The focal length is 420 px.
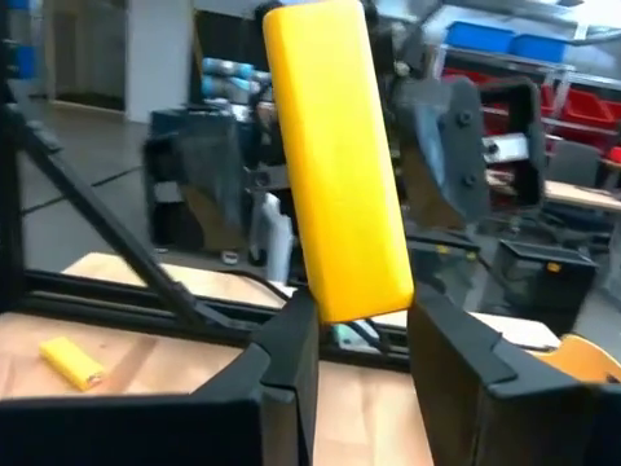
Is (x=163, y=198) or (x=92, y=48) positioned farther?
(x=92, y=48)

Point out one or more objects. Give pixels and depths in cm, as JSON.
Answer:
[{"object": "block", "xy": [333, 154], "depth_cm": 10.0}]

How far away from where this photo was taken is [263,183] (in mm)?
191

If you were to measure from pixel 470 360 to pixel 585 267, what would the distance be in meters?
2.552

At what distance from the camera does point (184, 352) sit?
1.531ft

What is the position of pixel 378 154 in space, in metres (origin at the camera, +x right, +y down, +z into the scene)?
(0.017, -0.019, 0.102)

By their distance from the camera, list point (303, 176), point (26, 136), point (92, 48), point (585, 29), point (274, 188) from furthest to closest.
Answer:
1. point (92, 48)
2. point (585, 29)
3. point (26, 136)
4. point (274, 188)
5. point (303, 176)

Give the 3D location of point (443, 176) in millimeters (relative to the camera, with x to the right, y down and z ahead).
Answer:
(49, -21, 154)

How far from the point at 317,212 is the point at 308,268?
0.045ft

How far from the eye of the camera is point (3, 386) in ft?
1.256

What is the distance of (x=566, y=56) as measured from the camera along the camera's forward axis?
387.2 centimetres

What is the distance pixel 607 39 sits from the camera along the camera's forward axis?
376.4cm

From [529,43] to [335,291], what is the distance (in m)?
4.268

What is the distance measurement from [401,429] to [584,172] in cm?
384.0

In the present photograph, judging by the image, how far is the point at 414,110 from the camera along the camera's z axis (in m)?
0.146

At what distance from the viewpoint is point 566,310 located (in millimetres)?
2239

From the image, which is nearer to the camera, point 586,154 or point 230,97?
point 230,97

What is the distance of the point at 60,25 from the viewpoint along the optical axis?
497.7 cm
